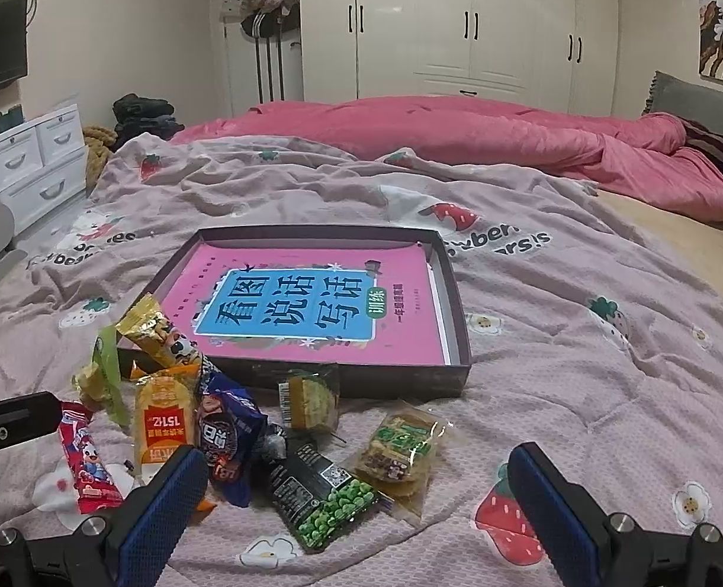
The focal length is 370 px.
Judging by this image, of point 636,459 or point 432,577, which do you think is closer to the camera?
point 432,577

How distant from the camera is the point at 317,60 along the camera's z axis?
2.26 meters

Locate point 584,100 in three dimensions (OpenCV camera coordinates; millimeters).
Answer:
(1692, -1560, 2141)

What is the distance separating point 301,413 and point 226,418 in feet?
0.16

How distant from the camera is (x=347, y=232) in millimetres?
437

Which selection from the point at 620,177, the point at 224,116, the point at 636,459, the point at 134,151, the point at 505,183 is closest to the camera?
the point at 636,459

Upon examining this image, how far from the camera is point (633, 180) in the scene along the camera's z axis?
0.78 meters

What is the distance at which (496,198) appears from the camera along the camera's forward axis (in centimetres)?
54.9

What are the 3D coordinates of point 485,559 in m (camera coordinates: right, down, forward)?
(0.067, 0.138, 0.146)

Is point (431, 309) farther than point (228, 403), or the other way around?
point (431, 309)

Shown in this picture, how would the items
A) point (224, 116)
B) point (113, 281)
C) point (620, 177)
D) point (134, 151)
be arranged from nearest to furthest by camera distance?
point (113, 281), point (134, 151), point (620, 177), point (224, 116)

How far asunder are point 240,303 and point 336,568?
0.27m

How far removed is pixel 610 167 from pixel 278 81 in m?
2.99

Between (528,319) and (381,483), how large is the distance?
226 mm

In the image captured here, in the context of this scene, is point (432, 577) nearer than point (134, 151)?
Yes

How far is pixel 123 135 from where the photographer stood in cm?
163.9

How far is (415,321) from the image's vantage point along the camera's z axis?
1.079 ft

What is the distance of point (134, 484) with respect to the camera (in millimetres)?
187

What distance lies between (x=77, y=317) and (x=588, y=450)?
0.52 m

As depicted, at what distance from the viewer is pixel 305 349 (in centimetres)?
29.7

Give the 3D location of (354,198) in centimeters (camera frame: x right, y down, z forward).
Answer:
(-1.1, -14.4, 53.8)

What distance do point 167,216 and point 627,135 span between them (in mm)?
1492

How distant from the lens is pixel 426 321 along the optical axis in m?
0.33
